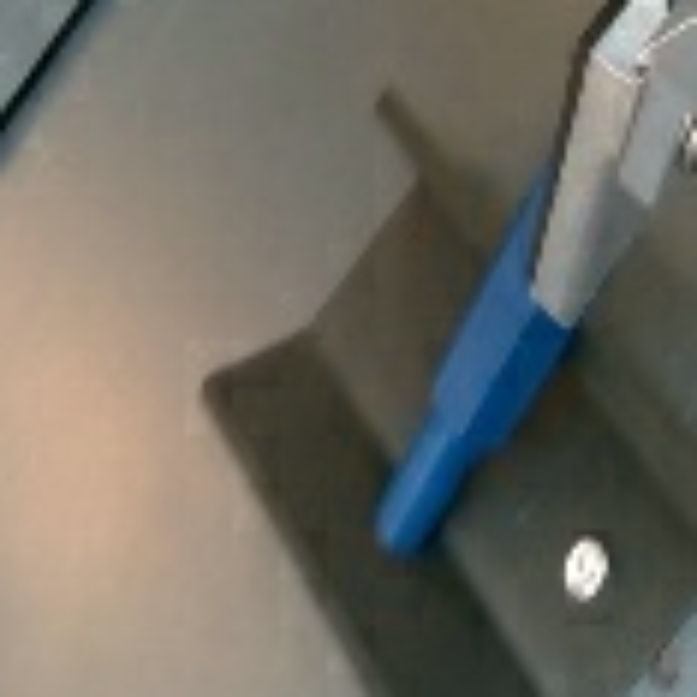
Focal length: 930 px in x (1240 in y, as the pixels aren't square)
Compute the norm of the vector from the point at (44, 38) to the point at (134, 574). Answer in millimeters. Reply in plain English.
The point at (134, 574) lies at a distance from the point at (44, 38) of about 161 millimeters.
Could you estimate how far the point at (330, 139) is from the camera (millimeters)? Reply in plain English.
The point at (330, 139) is at a depth of 309 millimeters.
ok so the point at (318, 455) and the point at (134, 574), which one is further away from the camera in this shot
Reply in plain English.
In terms of distance to the camera, between the point at (318, 455) and the point at (134, 574) the larger belongs to the point at (134, 574).
